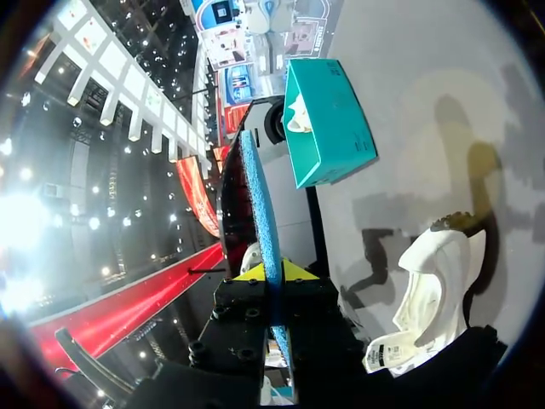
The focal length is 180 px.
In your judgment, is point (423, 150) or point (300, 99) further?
point (300, 99)

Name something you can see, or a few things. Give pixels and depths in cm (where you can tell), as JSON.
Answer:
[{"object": "insole", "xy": [257, 196], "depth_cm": 9.9}, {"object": "shoe", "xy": [430, 298]}]

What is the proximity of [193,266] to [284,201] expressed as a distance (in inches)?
211.92

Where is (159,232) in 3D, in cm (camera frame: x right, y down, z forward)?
(-399.4, 121.6, 517.9)

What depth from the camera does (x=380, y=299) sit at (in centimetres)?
38.7

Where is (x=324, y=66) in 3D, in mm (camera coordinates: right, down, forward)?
(126, -337, 370)

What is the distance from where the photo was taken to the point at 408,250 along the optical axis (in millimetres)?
156

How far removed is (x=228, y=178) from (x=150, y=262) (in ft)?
15.135

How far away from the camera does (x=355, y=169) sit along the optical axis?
474 mm

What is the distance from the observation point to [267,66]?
4658mm

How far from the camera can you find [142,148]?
4.753 m

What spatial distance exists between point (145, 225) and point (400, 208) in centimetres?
635.3

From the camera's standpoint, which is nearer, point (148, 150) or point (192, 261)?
point (148, 150)

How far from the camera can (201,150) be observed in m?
6.822

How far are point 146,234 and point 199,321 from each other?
4.053 metres

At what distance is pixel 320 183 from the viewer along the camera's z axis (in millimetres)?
656

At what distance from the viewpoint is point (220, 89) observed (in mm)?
6407

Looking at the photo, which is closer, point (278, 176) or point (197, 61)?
point (278, 176)
